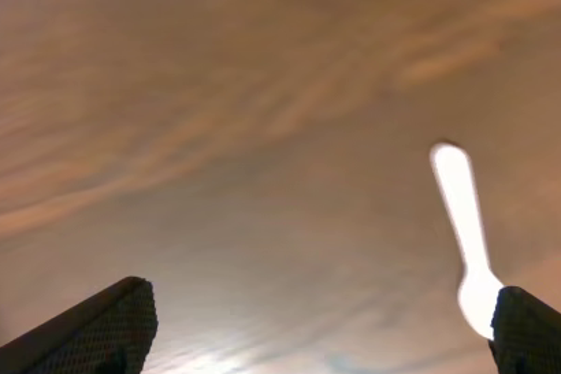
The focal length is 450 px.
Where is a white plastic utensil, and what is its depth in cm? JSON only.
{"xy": [480, 287], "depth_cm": 36.8}
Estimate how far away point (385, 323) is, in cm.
36.3
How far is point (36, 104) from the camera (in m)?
0.35
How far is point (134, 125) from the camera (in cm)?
35.3
